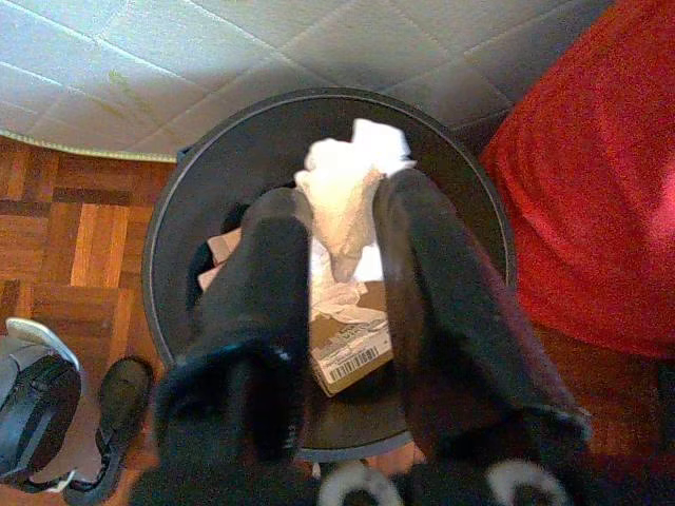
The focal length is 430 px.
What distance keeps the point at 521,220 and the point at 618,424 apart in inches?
17.74

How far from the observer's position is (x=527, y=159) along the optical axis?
29.9 cm

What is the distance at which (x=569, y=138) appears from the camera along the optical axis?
253 mm

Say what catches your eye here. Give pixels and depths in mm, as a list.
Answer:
- barcode label (353, 363): 417 mm

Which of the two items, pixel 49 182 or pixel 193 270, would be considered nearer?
pixel 193 270

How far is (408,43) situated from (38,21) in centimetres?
28.7

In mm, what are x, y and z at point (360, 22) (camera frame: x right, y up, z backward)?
(19, 167, -310)

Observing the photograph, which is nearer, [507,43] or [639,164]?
[639,164]

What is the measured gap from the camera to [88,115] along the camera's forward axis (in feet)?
1.61

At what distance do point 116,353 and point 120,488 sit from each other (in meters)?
0.18

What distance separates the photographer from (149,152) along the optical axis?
1.935 feet

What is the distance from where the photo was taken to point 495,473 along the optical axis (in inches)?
2.42

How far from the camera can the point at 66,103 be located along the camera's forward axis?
46.1 cm

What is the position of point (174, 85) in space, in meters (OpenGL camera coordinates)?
(-0.155, 0.159, -0.409)

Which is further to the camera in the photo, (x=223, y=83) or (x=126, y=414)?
(x=126, y=414)

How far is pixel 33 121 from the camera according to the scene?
521 mm

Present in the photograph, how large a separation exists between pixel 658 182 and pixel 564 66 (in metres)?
0.10

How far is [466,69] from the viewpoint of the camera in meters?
0.35
